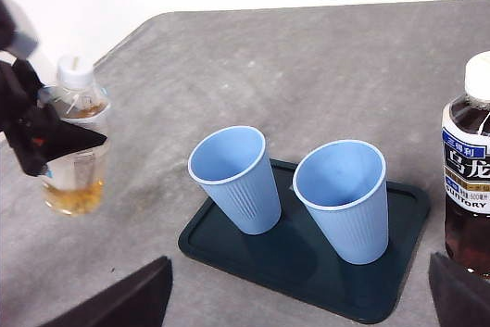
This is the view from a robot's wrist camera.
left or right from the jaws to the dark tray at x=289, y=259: left
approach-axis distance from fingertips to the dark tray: 27.3 centimetres
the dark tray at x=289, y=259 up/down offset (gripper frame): down 17.9 centimetres
